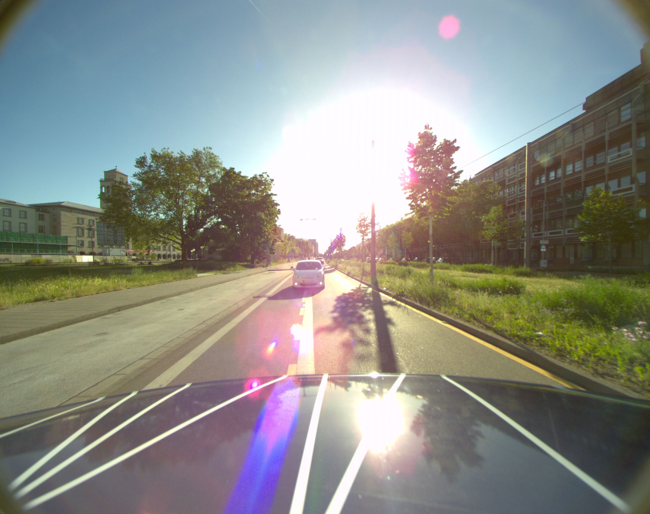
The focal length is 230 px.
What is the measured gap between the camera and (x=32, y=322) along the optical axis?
5431 mm

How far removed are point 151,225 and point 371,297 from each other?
43.0 m

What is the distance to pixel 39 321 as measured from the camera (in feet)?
18.1

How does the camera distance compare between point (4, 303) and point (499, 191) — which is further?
point (499, 191)

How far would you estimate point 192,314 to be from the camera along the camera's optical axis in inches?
279

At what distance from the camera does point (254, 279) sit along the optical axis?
18.4m

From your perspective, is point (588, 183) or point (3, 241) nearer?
point (588, 183)

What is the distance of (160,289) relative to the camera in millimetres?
10925

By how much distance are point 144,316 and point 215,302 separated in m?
2.41

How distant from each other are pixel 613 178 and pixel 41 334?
48939 mm

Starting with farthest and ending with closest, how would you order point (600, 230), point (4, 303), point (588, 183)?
point (588, 183) > point (600, 230) > point (4, 303)

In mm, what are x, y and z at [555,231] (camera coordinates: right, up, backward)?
(33977, 4195, -33870)

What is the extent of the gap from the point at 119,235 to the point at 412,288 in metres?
47.3

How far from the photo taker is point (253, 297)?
412 inches

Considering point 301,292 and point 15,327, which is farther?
point 301,292

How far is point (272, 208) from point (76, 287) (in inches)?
916

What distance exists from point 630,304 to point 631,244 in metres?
36.5

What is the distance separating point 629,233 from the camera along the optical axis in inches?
857

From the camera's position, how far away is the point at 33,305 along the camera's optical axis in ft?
22.9

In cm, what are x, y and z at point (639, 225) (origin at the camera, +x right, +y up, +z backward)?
(3501, 378, -2550)

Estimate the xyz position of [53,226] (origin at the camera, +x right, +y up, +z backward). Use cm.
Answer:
(-9413, 1154, -7866)

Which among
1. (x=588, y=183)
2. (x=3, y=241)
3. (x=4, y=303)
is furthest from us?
(x=3, y=241)

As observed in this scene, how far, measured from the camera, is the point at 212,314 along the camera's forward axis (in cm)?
725
